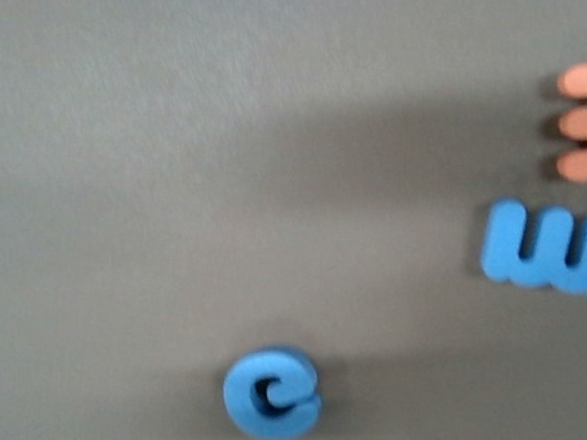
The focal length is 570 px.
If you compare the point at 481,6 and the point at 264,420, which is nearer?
the point at 481,6

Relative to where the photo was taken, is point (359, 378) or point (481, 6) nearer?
point (481, 6)

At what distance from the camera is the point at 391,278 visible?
0.181 metres

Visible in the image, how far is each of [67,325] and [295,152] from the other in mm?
100

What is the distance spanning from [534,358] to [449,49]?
0.330 ft

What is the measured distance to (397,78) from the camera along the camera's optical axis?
0.561 feet

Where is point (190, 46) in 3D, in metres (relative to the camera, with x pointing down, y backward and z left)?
(-0.052, -0.178, 0.030)

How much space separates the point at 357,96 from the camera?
0.174 meters

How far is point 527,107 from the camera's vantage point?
0.548 ft

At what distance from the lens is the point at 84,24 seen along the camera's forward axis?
0.596ft

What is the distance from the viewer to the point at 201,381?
0.647 feet

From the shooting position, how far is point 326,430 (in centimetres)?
19.4

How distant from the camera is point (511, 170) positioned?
171 mm

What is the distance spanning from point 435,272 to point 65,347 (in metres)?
0.131

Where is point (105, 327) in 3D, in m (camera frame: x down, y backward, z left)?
(0.037, -0.199, 0.065)

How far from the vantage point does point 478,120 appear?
170 mm

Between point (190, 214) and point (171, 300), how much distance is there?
0.100 ft

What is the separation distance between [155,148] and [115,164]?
0.015 m

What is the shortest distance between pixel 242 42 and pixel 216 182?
0.043m

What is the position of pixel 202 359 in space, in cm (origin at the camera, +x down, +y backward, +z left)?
(4.8, -19.6, 3.1)

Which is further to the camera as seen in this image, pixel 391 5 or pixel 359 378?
pixel 359 378
